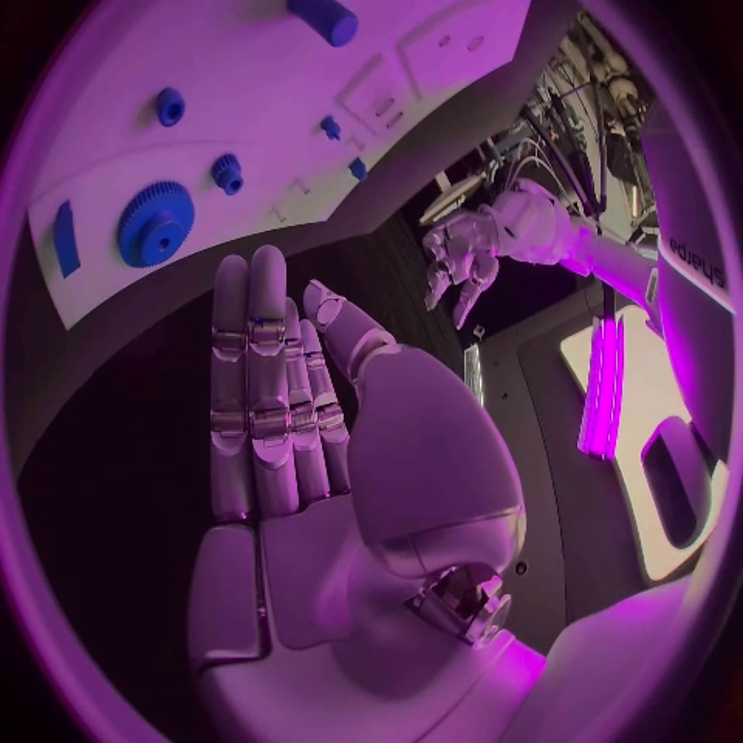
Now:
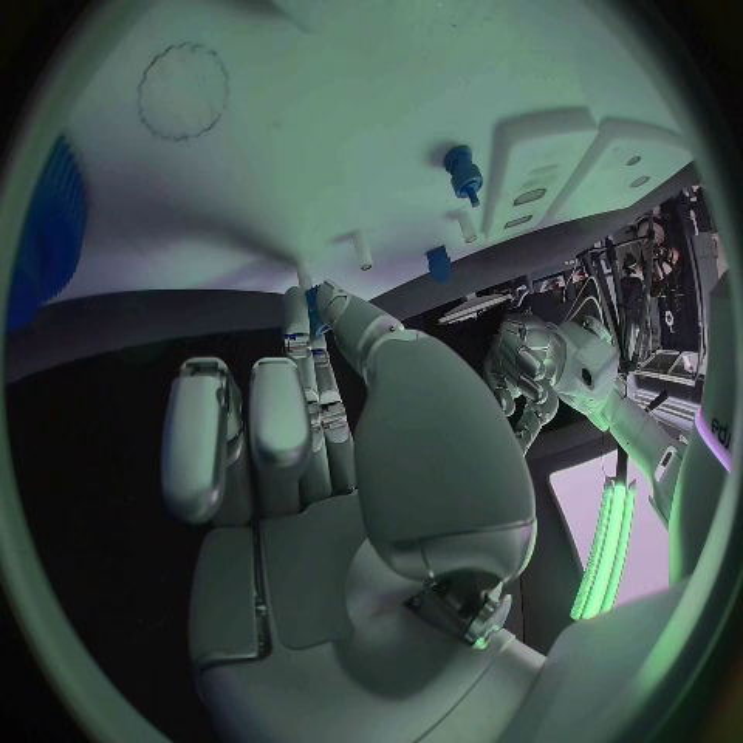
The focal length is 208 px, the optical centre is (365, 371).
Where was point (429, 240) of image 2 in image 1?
[345, 161]
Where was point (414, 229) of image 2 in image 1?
[330, 161]
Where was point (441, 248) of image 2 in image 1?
[357, 161]
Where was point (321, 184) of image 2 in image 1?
[273, 169]
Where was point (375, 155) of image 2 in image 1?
[290, 147]
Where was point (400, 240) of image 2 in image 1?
[325, 170]
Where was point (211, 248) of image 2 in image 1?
[232, 217]
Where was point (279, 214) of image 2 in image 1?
[259, 189]
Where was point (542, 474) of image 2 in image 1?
[553, 344]
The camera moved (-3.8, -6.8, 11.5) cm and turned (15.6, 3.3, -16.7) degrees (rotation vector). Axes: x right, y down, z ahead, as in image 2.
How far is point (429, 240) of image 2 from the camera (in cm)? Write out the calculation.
Same point in image 1: (345, 161)
Lens distortion: too large to triangulate
Depth ≈ 15.4 cm
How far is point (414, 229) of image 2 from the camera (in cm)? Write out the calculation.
Same point in image 1: (330, 161)
Lens distortion: too large to triangulate
Depth ≈ 13.2 cm
